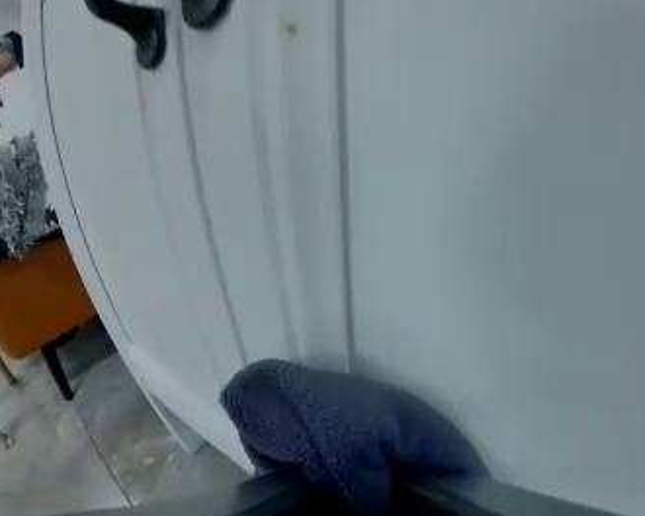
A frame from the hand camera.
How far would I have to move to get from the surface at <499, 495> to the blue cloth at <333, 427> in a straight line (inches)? 2.2
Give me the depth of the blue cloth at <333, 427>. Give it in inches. 3.4
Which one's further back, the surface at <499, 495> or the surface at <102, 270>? surface at <102, 270>
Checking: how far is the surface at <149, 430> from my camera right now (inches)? 18.7
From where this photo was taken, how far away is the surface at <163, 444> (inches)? 17.6
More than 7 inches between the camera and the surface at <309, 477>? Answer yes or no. No.
